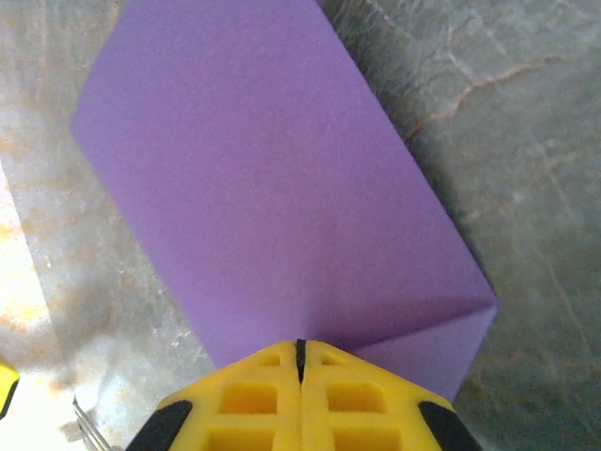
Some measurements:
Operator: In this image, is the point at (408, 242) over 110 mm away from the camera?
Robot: no
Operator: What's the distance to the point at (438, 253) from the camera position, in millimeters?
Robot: I'd say 76 mm.
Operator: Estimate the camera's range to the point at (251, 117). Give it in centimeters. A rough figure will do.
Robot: The point at (251, 117) sits about 10 cm away.
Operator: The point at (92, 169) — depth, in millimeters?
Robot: Maybe 235 mm.
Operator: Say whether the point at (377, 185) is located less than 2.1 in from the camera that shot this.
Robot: no
